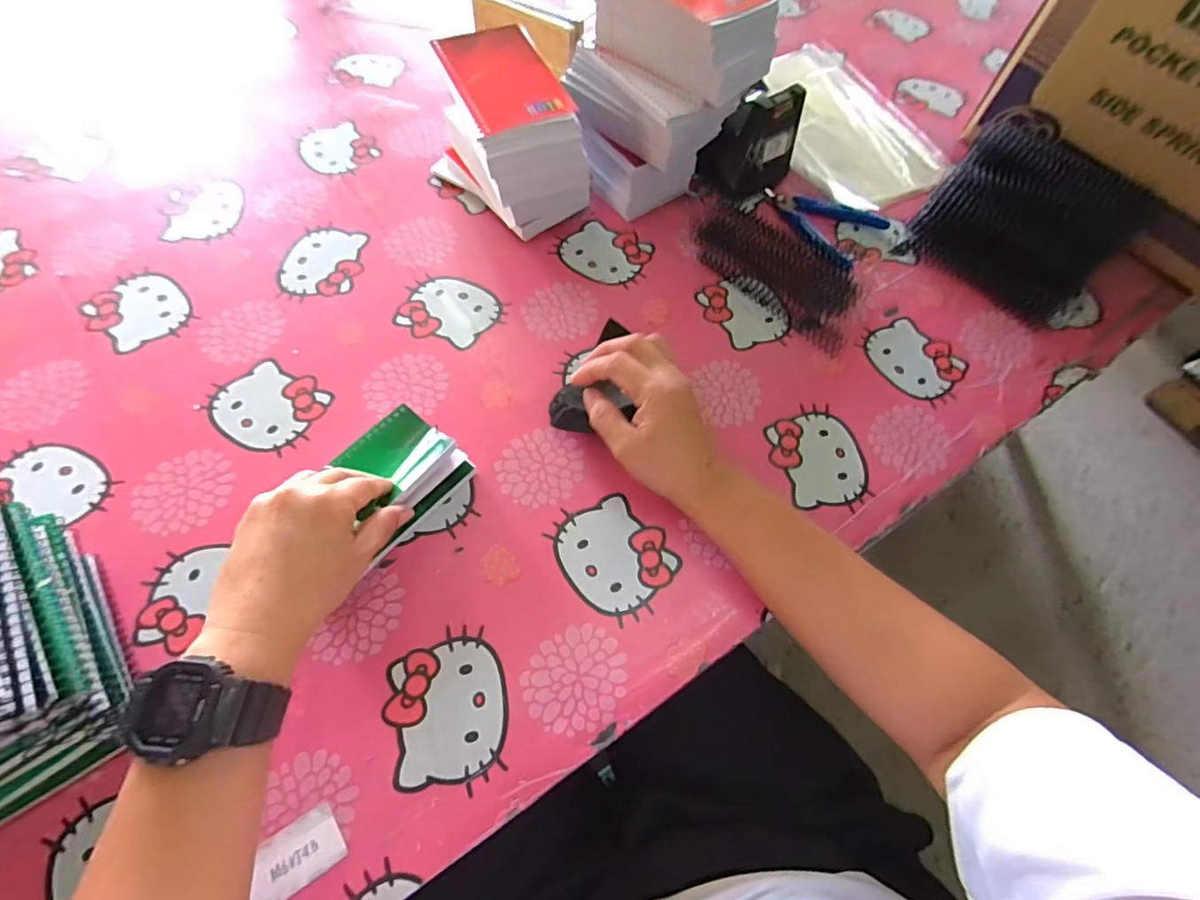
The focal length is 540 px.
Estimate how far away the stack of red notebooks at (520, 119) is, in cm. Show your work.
Opposite edges: (521, 28), (521, 239)
Physical size ≈ 19.2 cm
Size in pixels = 239 − 28 = 211 px
Distance = focal length × physical size ÷ size in pixels = 540 × 19.2 ÷ 211 = 49.1 cm
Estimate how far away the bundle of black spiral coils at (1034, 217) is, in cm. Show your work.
Opposite edges: (957, 163), (1096, 271)
Physical size ≈ 17.2 cm
Size in pixels = √((1096 − 957)² + (271 − 163)²) = 176 px
Distance = focal length × physical size ÷ size in pixels = 540 × 17.2 ÷ 176 = 52.8 cm
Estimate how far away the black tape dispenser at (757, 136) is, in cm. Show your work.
Opposite edges: (804, 88), (717, 193)
Physical size ≈ 13.5 cm
Size in pixels = √((804 − 717)² + (193 − 88)²) = 136 px
Distance = focal length × physical size ÷ size in pixels = 540 × 13.5 ÷ 136 = 53.6 cm
